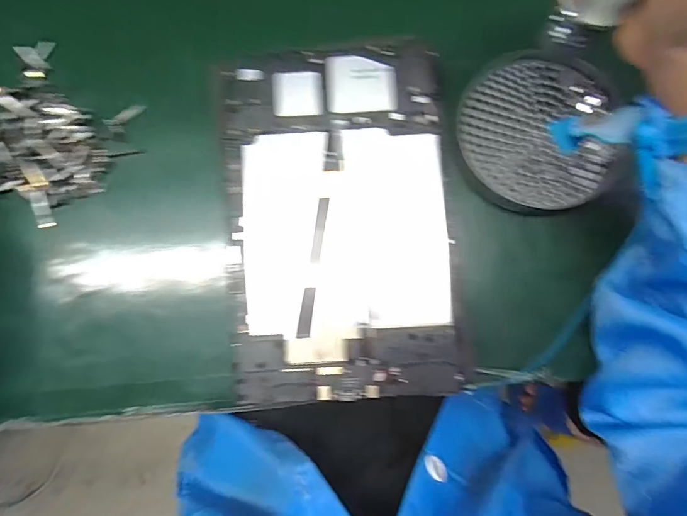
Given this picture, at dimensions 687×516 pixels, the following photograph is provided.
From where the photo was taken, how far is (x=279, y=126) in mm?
284

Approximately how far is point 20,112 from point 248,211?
19.6 cm

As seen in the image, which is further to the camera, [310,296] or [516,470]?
[516,470]

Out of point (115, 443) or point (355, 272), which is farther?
point (115, 443)

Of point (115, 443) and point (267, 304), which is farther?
point (115, 443)

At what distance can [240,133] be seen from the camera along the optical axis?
0.284 m

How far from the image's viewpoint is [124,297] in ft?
1.000

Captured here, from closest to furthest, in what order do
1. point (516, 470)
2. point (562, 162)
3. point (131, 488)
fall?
point (562, 162)
point (516, 470)
point (131, 488)

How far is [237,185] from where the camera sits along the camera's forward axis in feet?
0.919

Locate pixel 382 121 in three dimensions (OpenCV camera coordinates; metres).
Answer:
(0.027, -0.096, 0.284)

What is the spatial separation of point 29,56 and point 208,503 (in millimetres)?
388

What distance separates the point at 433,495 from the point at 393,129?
0.892 feet

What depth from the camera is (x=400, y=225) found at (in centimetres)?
28.1

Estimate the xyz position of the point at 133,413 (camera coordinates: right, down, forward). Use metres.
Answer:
(-0.153, 0.114, 0.296)

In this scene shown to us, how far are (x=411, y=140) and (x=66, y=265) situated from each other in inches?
10.78

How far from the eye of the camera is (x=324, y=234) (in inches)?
10.90

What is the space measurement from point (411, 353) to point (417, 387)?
0.021 meters

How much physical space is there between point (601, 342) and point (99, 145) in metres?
0.388

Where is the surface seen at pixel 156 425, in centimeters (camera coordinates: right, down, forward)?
(-48.4, 43.3, 104.9)

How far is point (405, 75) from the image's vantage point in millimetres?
285

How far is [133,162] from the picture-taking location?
31.2cm

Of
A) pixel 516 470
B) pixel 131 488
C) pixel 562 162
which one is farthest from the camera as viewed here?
pixel 131 488

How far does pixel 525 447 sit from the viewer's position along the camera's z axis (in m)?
0.407
